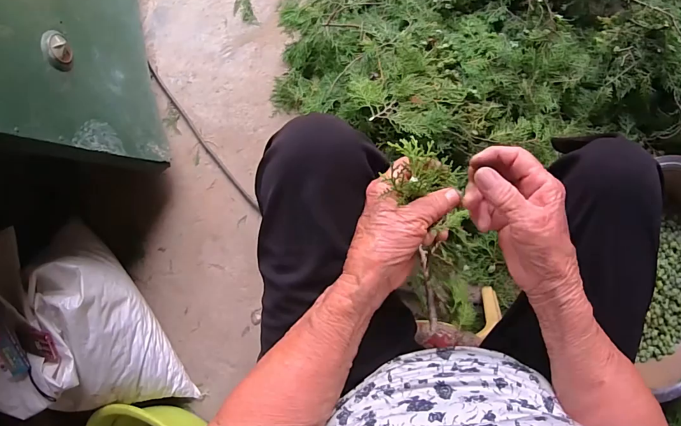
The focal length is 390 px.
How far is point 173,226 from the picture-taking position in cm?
87.0

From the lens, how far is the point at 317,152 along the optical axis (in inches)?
12.74

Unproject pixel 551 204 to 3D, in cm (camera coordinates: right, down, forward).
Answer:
(16.1, -0.8, 27.0)

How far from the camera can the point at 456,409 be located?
10.27 inches

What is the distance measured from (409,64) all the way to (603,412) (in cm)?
57.2

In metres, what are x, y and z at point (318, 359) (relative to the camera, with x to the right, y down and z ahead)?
(-0.019, 0.118, 0.302)

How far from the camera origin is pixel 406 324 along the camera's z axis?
41.5 cm

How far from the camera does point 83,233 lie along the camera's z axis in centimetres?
79.8

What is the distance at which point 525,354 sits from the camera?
0.346 metres

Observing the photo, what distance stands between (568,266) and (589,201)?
8.0cm

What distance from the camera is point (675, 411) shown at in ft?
1.906

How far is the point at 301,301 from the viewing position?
0.332 metres

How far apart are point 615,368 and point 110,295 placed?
0.844m

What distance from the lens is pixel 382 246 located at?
12.01 inches

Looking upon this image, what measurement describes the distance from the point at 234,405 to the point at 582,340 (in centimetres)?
29.5

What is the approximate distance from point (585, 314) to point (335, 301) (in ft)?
0.673

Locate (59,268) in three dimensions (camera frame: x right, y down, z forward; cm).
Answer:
(-55.4, 9.7, 61.5)

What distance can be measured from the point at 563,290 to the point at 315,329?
201mm
